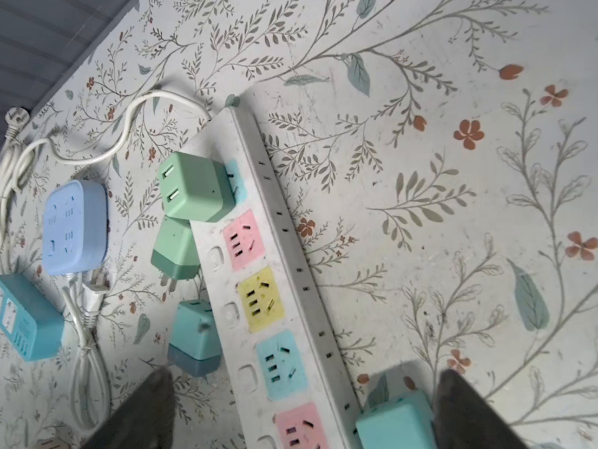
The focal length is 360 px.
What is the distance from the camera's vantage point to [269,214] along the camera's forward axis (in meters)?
0.26

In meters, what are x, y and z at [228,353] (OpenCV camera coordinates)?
(-0.051, 0.085, 0.277)

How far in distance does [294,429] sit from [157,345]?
0.606 ft

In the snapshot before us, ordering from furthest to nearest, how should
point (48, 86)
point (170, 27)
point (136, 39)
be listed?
point (48, 86) > point (136, 39) > point (170, 27)

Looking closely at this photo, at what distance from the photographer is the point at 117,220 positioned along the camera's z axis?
42.3 cm

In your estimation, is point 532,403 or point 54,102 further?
point 54,102

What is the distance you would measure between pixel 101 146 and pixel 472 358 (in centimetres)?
45.0

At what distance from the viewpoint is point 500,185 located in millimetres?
205

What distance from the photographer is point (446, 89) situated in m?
0.22

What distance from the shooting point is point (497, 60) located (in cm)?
20.6

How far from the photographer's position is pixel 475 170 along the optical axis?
0.21m

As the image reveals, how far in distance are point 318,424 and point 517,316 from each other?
0.423ft

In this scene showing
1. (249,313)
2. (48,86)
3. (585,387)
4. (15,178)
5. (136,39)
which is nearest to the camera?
(585,387)

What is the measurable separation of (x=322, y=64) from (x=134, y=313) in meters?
0.30

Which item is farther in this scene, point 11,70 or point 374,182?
point 11,70

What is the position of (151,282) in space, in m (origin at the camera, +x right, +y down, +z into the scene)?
(-0.150, 0.053, 0.382)

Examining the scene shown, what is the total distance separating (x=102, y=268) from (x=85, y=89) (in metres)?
0.23

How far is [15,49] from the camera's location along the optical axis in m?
0.51

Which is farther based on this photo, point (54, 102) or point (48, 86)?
point (48, 86)

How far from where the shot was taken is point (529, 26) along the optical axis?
197 millimetres

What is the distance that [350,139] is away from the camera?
26.0 centimetres

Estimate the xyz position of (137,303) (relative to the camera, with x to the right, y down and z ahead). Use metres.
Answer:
(-0.167, 0.074, 0.393)

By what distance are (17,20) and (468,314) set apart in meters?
0.61
